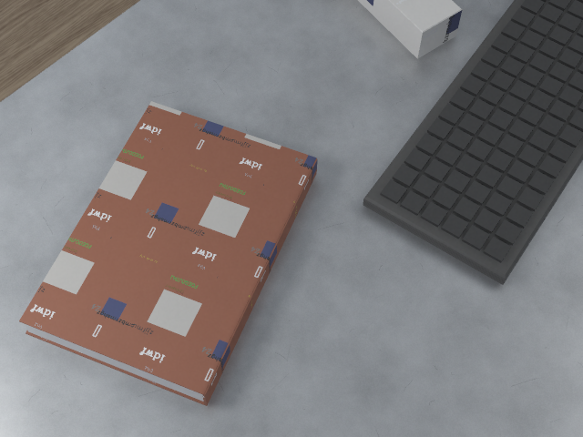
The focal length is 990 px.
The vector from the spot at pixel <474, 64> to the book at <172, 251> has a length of 32.1 centimetres.
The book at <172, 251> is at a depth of 76.8 centimetres.
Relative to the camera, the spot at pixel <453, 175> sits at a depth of 81.5 centimetres.
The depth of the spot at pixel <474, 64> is 87.9 centimetres.
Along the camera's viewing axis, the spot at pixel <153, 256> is 76.5 centimetres out.
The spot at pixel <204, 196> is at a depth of 79.4 centimetres.
